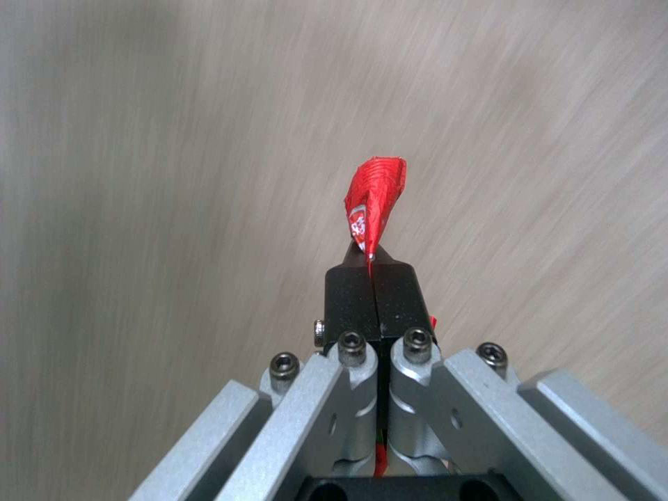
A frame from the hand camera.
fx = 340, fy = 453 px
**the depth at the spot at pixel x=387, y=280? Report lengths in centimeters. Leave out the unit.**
12.7

